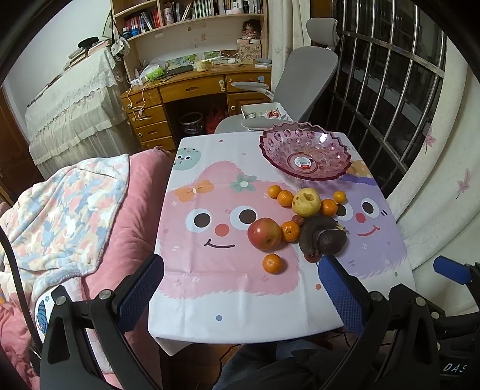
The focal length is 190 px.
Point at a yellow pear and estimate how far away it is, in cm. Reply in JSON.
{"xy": [306, 202], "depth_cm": 39.1}
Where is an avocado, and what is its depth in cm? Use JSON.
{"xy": [331, 241], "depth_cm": 34.3}
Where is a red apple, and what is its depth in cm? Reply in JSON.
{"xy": [264, 234], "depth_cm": 35.3}
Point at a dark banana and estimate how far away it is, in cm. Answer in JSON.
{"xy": [311, 234], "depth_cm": 36.6}
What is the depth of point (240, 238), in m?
0.413
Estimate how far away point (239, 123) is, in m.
1.036
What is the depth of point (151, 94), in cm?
108.1
